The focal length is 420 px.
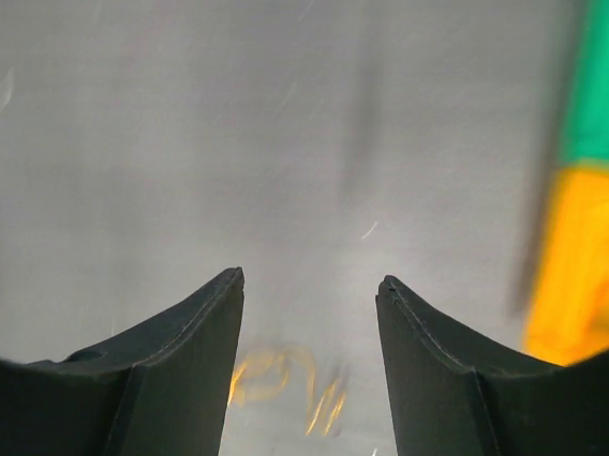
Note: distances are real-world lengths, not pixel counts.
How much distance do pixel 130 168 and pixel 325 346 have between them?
0.670 ft

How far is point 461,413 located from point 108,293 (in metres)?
0.362

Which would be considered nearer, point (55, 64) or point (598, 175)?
point (598, 175)

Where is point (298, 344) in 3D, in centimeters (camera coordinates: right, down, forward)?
(-0.4, 9.2, 33.2)

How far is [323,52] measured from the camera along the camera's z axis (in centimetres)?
26.6

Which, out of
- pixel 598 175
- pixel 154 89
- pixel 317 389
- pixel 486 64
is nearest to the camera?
pixel 598 175

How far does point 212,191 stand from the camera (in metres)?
0.314

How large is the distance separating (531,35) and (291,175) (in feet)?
0.551

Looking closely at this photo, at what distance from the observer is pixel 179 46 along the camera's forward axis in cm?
29.0

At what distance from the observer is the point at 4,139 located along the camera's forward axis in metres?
0.349

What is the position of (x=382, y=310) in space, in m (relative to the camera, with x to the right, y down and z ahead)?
(0.025, 0.027, 0.135)

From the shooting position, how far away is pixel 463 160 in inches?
10.32

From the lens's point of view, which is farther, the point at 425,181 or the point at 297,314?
the point at 297,314

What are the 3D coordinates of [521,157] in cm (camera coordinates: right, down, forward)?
(13.4, -4.3, 25.3)

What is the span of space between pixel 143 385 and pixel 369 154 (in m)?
0.234

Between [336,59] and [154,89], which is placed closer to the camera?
[336,59]

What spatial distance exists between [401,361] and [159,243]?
274 mm

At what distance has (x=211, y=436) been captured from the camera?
106 millimetres

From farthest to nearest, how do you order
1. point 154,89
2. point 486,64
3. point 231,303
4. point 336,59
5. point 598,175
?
point 154,89 → point 336,59 → point 486,64 → point 598,175 → point 231,303

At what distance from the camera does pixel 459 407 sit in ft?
0.208

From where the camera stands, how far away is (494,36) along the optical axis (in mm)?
239

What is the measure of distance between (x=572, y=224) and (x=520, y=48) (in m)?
0.105

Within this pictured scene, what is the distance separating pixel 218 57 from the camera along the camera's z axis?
0.285 meters
